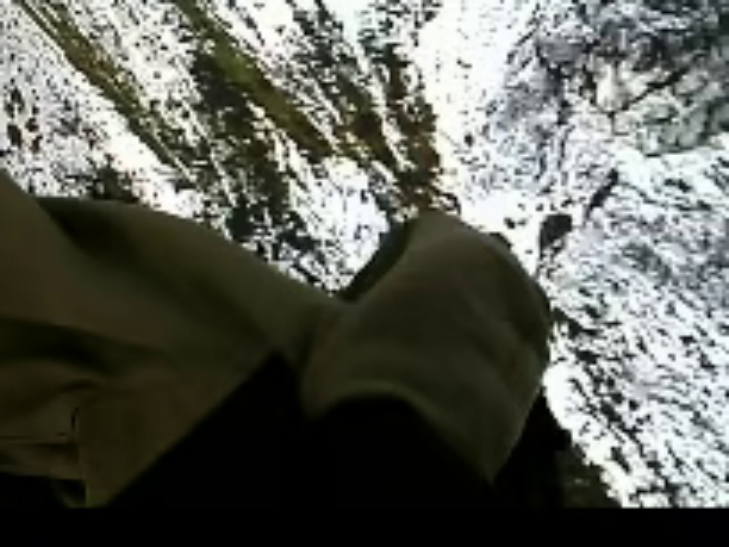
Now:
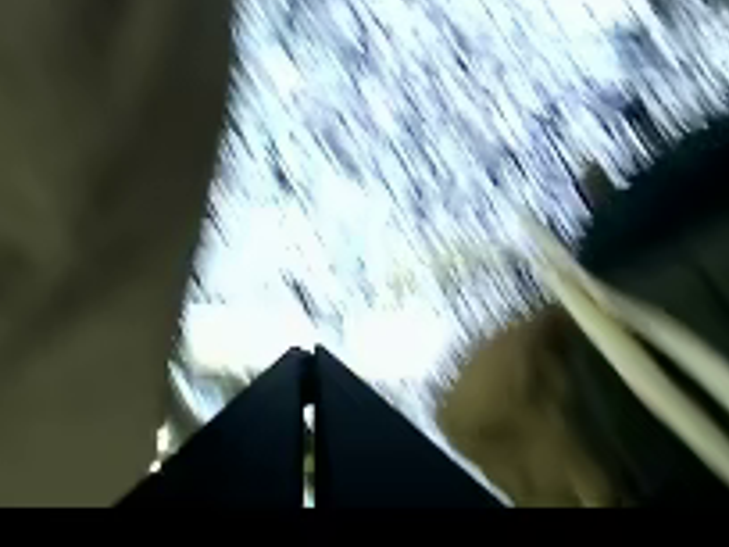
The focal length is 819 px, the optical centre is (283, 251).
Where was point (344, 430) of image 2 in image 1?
on the gripper
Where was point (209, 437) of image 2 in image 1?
on the gripper
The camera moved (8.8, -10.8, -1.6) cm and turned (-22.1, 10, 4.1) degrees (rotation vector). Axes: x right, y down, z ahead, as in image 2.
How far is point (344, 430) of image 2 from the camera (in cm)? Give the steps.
Match in image 1: it moves with the camera, so can't triangulate
Estimated depth ≈ 12.4 cm
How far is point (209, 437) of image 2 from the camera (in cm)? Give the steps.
Match in image 1: it moves with the camera, so can't triangulate
Estimated depth ≈ 11.9 cm
